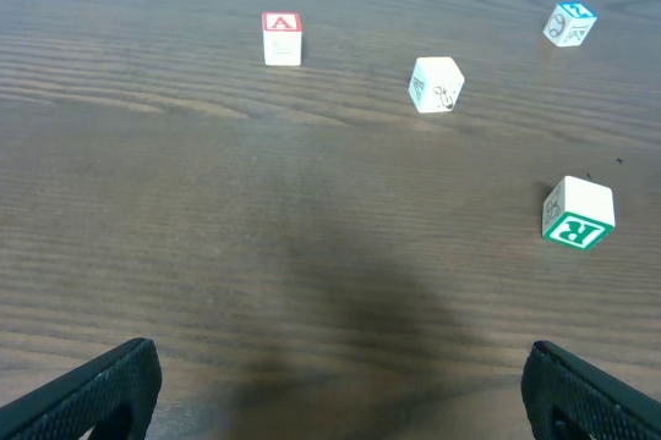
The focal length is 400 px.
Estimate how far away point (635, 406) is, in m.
0.063
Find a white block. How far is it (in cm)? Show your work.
Position in the image: (282, 25)
Edges: (263, 39), (301, 39)
Apparent span = 301 − 263 = 38 px
True span ≈ 3.0 cm
Depth = focal length × true span / apparent span = 400 × 3.0 / 38 = 31.6 cm
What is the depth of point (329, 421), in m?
0.182
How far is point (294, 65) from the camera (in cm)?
33.4
